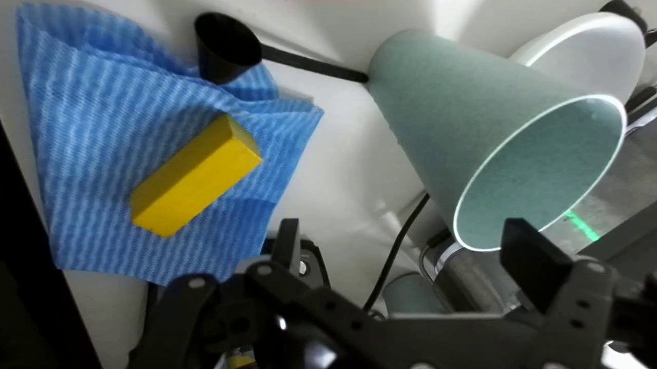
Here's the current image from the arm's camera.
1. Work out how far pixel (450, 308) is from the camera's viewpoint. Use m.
roughly 0.343 metres
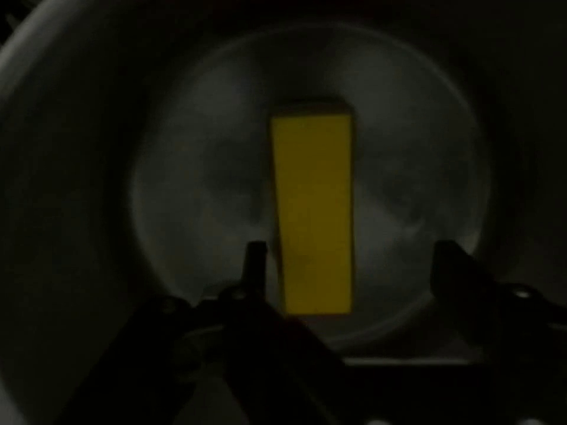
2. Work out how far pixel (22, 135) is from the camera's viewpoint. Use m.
roughly 0.093 metres
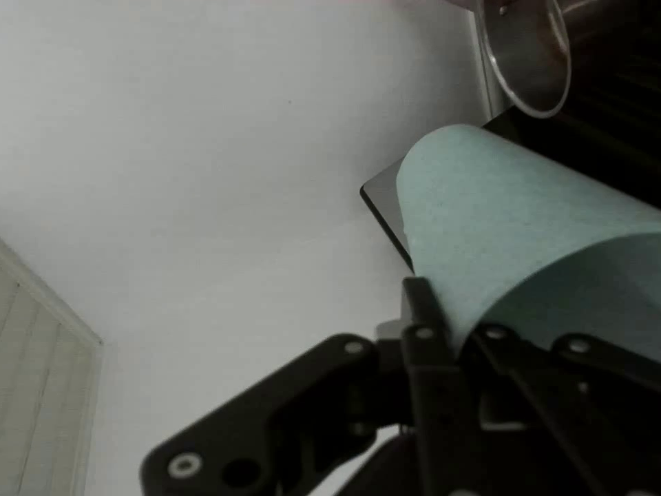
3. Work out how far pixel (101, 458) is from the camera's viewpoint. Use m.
roughly 0.678 metres
